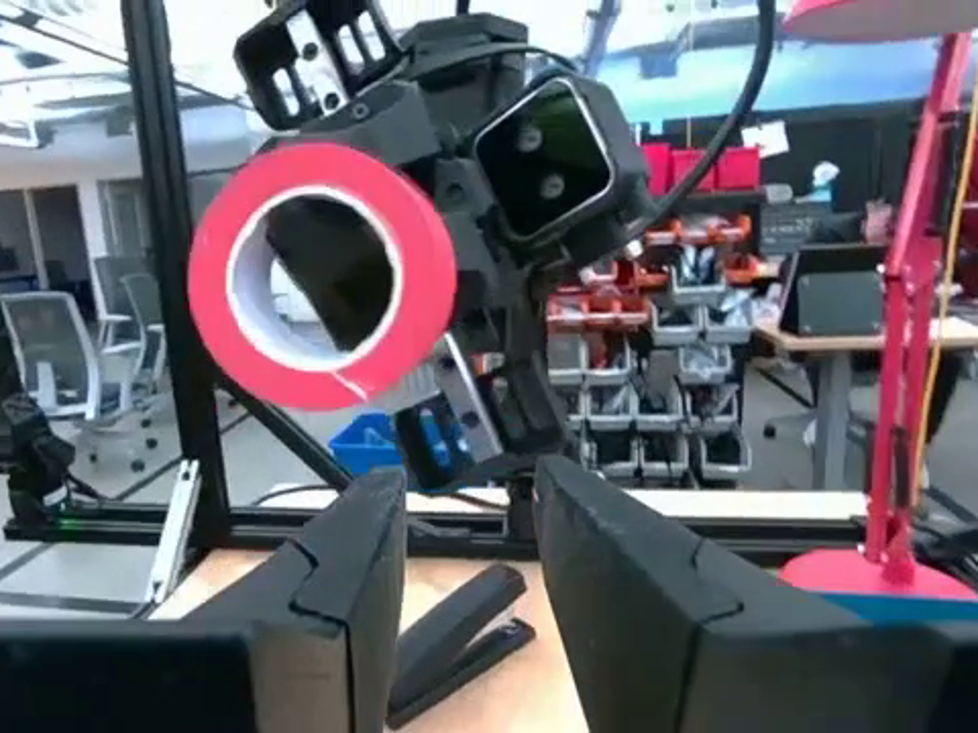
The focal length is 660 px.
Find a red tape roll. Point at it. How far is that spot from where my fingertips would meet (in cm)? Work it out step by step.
Where the fingertips would meet: at (466, 482), depth ≈ 10.9 cm
Red tape roll: at (308, 377), depth ≈ 15.9 cm
Forward = object depth - fingertip depth = 15.9 - 10.9 = 5.0 cm
Right of the fingertips ≈ -3.3 cm
Down from the fingertips ≈ -1.7 cm
Total distance = √(forward² + right² + down²) = √(5.0² + (-3.3)² + (-1.7)²) = 6.2 cm
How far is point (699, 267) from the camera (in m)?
2.152
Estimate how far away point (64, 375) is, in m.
3.594
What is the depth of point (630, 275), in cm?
229.6
